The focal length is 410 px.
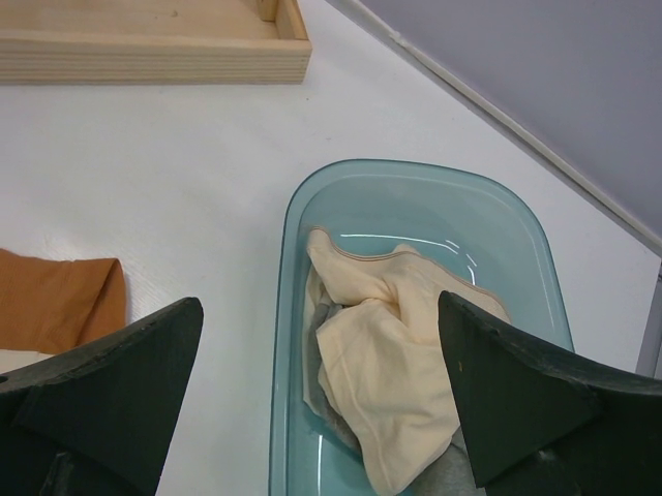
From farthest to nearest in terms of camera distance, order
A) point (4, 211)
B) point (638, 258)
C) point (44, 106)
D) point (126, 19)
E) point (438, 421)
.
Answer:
point (638, 258) > point (126, 19) > point (44, 106) > point (4, 211) > point (438, 421)

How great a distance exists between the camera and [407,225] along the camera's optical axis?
422 millimetres

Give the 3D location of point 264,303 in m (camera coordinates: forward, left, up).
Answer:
(0.382, 0.064, -0.049)

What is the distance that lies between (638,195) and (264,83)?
53.0cm

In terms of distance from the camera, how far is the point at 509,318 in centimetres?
39.2

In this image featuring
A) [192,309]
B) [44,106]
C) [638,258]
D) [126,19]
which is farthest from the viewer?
[638,258]

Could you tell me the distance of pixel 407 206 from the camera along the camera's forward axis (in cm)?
40.8

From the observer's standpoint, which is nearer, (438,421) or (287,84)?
(438,421)

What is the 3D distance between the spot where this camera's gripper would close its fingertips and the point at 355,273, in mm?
203

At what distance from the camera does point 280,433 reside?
0.281m

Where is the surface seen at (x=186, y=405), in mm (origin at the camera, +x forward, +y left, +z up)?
(331, 119, -126)

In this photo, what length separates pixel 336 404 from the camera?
12.22 inches

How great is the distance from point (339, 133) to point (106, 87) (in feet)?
0.835

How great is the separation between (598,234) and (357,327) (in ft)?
1.345

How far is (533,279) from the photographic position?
382 mm

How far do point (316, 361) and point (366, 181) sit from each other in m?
0.168

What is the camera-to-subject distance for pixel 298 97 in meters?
0.489

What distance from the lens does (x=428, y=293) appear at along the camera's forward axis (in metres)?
0.339

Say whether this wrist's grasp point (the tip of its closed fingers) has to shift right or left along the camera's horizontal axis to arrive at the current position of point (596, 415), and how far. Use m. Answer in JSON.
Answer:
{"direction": "right", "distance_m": 0.043}

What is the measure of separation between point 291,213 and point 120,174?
0.596 feet

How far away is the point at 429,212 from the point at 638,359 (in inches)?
12.87

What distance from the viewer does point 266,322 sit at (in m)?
0.376

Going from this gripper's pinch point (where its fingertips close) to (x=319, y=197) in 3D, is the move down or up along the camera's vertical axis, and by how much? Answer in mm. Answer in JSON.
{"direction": "up", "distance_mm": 66}

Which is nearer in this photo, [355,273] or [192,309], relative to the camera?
[192,309]

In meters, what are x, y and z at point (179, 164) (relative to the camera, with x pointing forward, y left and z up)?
(0.412, 0.155, 0.087)

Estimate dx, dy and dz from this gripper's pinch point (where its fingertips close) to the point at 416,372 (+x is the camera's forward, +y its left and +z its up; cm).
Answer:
(14.5, -6.5, -6.8)

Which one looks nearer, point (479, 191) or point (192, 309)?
point (192, 309)
